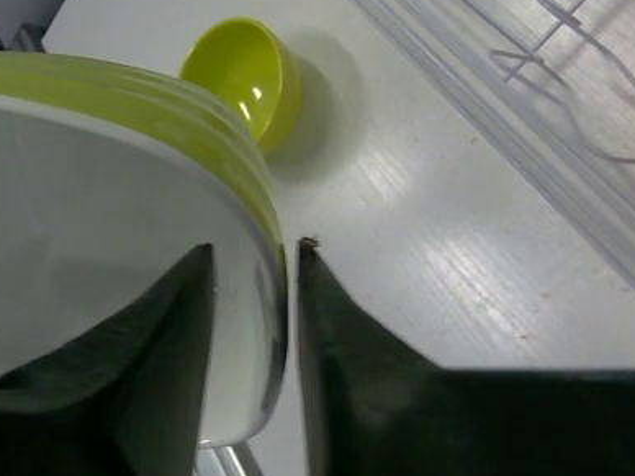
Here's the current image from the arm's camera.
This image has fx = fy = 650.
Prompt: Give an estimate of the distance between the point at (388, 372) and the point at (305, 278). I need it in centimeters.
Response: I'd say 5cm.

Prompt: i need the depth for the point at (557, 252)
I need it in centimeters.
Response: It's roughly 38cm from the lens.

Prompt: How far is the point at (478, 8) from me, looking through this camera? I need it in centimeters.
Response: Roughly 41cm.

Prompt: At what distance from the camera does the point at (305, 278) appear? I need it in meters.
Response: The camera is 0.12m from the point at (305, 278).

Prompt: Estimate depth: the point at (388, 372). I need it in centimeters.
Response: I'd estimate 8cm.

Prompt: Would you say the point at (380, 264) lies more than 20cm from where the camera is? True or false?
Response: True.

